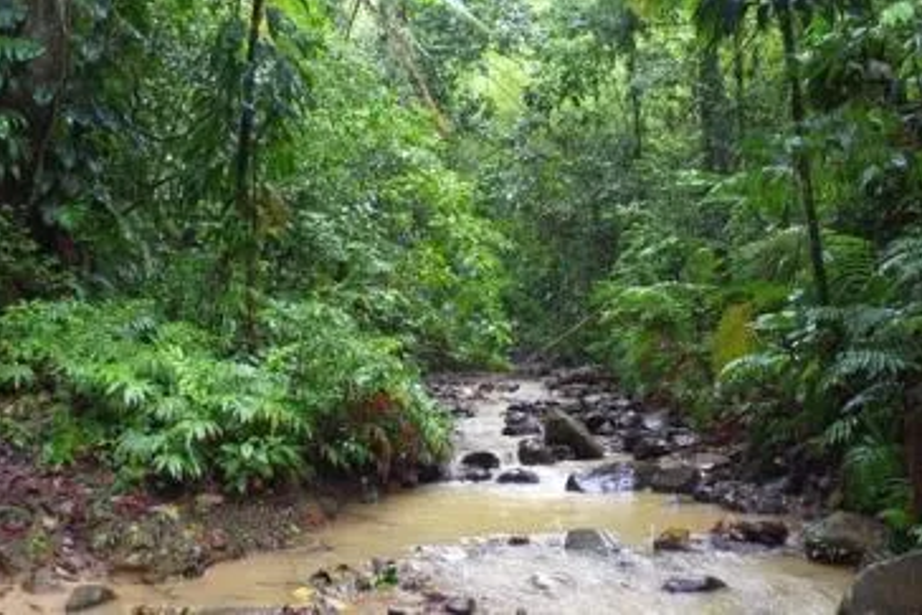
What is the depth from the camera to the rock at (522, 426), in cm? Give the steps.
Edge pixels: (502, 427), (542, 427)
True size across the view ~ 36.0 cm
Size in pixels = 542 - 502 = 40 px
Focal length ~ 1050 px
Depth = focal length * true size / size in pixels = 1050 * 36.0 / 40 = 945.0 cm
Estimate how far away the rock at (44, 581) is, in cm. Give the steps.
Edge pixels: (22, 580), (61, 580)
True size across the view ~ 16.5 cm
Size in pixels = 61 - 22 = 39 px
Depth = focal length * true size / size in pixels = 1050 * 16.5 / 39 = 444.2 cm
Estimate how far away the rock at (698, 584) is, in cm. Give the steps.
Edge pixels: (661, 585), (726, 583)
True size across the view ~ 29.4 cm
Size in pixels = sqrt((726 - 661)**2 + (585 - 583)**2) = 65 px
Depth = focal length * true size / size in pixels = 1050 * 29.4 / 65 = 474.9 cm
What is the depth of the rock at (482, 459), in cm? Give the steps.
Edge pixels: (462, 458), (500, 463)
True size across the view ~ 28.7 cm
Size in pixels = sqrt((500 - 462)**2 + (463 - 458)**2) = 38 px
Depth = focal length * true size / size in pixels = 1050 * 28.7 / 38 = 793.0 cm
